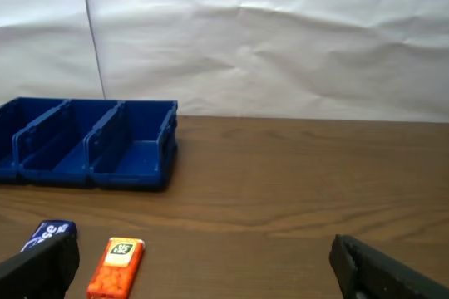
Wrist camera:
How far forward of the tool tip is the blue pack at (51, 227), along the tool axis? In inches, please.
about 5.7 inches
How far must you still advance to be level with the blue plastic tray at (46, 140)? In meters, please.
about 0.292 meters
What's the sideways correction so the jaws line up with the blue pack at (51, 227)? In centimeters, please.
left: 17.4 centimeters
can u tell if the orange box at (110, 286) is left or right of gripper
left
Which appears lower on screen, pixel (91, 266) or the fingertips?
pixel (91, 266)
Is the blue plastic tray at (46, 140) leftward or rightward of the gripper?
left
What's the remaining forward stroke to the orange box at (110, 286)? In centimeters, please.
about 8.4 centimeters
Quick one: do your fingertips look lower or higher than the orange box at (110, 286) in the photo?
higher
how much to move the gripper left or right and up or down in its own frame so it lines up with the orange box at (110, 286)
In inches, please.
left: 3.5 inches, then down: 5.9 inches
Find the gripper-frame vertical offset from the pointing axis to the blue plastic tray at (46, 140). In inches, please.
down: 4.2 inches
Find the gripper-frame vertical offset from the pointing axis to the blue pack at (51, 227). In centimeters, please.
down: 14.0 centimeters
